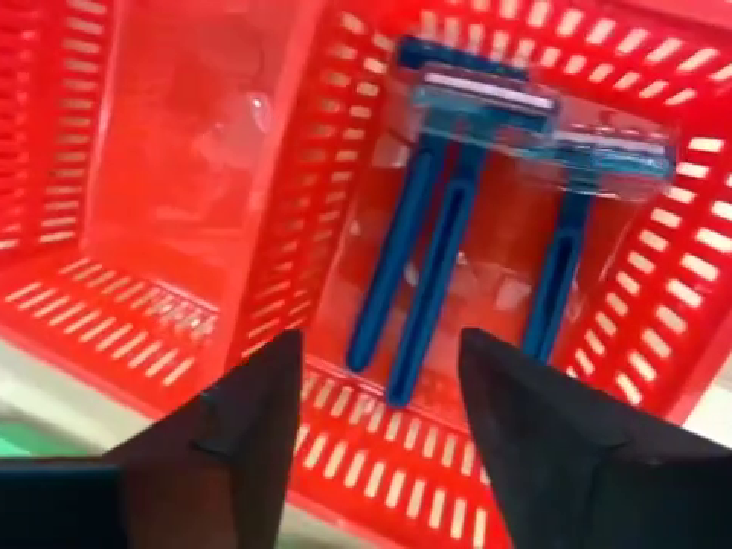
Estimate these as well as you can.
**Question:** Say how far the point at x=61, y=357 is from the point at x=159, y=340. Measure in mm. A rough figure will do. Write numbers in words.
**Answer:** thirty-three millimetres

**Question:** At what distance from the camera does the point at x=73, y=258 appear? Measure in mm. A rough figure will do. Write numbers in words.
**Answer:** two hundred seven millimetres

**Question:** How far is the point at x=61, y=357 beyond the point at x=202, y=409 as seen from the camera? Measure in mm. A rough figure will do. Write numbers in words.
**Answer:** ninety-four millimetres

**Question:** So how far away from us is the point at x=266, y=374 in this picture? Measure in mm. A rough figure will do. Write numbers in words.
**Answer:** eighty-one millimetres

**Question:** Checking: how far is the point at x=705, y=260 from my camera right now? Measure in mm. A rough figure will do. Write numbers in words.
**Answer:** one hundred twenty-one millimetres

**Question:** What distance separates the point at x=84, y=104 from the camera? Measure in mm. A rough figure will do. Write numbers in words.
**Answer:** one hundred eighty-nine millimetres

